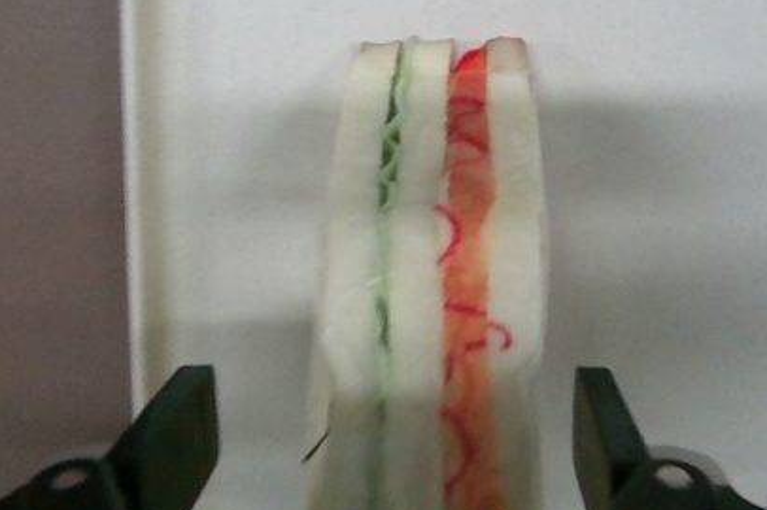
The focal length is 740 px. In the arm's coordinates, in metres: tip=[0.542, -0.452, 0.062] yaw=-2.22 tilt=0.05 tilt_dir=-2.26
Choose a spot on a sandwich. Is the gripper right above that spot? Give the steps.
Sandwich: at (441, 314)
Where the gripper would land: (400, 387)
Error right in the picture ≈ 0.008 m
Error up in the picture ≈ 0.020 m
Picture right, in the arm's axes = (cos(yaw), sin(yaw)) = (cos(-2.22), sin(-2.22)) = (-0.605, -0.797)
Picture up, in the arm's axes = (-sin(yaw), cos(yaw)) = (0.797, -0.605)
Move = error right × picture right + error up × picture up = 0.008 × (-0.605, -0.797) + 0.020 × (0.797, -0.605) = (0.011, -0.018) m
Target = tip + move = (0.542, -0.452) + (0.011, -0.018) = (0.553, -0.470) m
Length of the move = √(0.011² + (-0.018)²) = 0.021 m
Lined up (within 0.02 m)? 0.021 ≥ 0.02, so no
